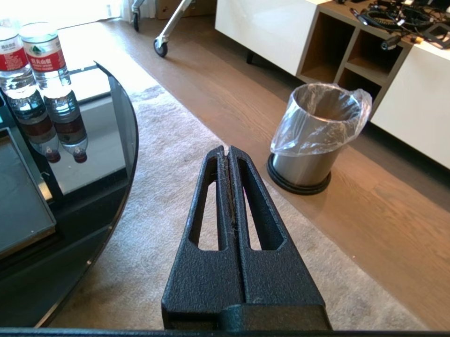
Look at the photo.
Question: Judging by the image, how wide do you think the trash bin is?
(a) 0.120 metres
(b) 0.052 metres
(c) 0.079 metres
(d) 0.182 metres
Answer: (d)

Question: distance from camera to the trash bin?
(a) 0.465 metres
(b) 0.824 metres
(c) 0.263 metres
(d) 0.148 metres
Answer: (b)

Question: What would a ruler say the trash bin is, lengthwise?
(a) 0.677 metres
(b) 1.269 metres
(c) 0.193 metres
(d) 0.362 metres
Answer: (d)

